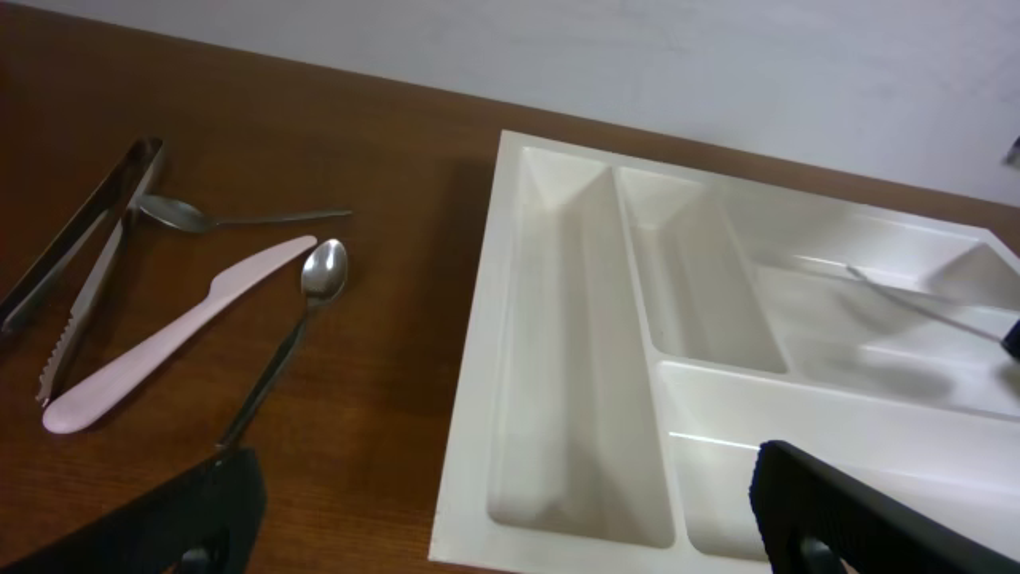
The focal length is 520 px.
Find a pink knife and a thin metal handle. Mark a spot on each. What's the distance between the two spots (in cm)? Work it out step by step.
Pink knife: at (90, 399), depth ≈ 23.2 cm
Thin metal handle: at (284, 351), depth ≈ 27.8 cm
Offset in the image plane ≈ 7.0 cm
Depth offset = 27.8 - 23.2 = 4.6 cm
Distance = √(offset in the image plane² + depth offset²) = √(7.0² + 4.6²) = 8.4 cm
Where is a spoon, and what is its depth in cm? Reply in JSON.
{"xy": [324, 271], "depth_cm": 30.7}
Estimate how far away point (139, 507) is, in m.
0.069
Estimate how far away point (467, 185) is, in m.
0.440
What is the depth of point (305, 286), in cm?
30.5
